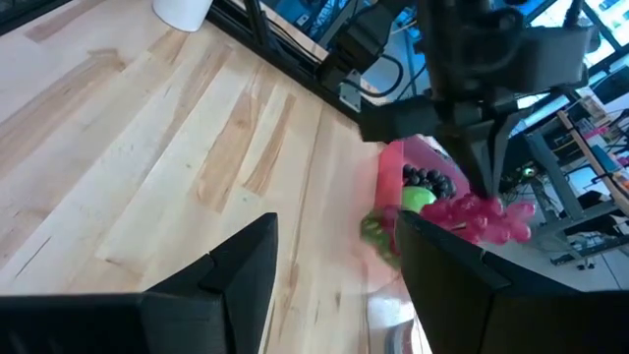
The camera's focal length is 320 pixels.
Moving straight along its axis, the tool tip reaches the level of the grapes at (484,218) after 14.1 cm.
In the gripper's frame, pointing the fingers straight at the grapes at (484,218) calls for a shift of 13.3 cm right and 7.3 cm down.
